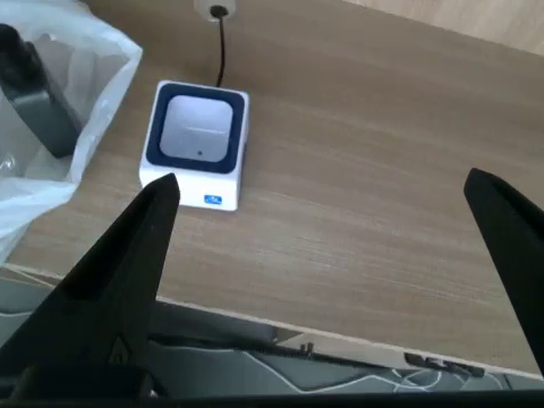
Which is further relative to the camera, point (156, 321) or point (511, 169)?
point (156, 321)

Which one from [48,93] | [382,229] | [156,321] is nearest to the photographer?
[48,93]

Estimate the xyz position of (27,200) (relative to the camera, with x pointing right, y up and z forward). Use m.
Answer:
(-0.209, 0.003, 0.328)

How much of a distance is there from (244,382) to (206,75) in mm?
898

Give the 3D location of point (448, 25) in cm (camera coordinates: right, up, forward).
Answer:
(27.0, 27.4, 55.4)

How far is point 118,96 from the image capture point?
1.204ft

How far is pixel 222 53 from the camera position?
0.478 metres

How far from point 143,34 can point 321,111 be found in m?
0.245

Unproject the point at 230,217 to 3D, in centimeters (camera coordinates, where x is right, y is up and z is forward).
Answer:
(-4.3, -1.4, 39.5)

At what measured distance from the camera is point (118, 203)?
385mm

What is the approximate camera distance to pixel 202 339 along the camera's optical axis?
1092 mm

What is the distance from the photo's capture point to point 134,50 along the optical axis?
1.271 feet

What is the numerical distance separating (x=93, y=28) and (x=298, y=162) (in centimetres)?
24.9

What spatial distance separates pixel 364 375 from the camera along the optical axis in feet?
3.635

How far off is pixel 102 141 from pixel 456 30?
531mm

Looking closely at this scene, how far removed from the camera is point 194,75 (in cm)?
46.2

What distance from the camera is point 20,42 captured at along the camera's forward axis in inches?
11.86

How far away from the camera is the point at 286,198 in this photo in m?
0.411

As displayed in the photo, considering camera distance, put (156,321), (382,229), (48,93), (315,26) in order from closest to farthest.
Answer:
1. (48,93)
2. (382,229)
3. (315,26)
4. (156,321)

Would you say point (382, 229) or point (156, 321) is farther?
point (156, 321)

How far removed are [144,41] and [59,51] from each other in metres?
0.096

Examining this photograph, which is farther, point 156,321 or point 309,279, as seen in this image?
point 156,321

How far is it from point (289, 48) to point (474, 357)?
43.4 centimetres
